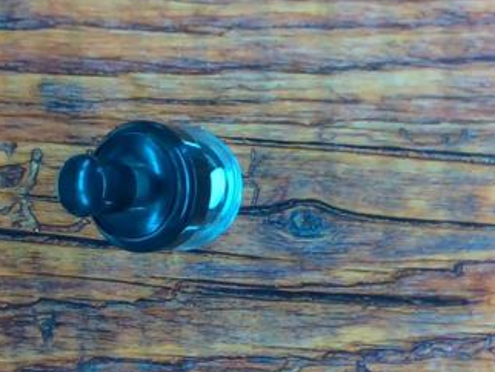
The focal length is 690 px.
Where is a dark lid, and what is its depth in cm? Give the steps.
Pixel: (128, 183)
Opposite edges: (57, 186), (196, 186)
Span in the image = 196 - 57 = 139 px
Physical span ≈ 6.5 cm
Distance from the camera = focal length · physical span / span in the image = 690 · 6.5 / 139 = 32.3 cm
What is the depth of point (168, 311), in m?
0.450
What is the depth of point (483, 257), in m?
0.453
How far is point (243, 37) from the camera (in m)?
0.447
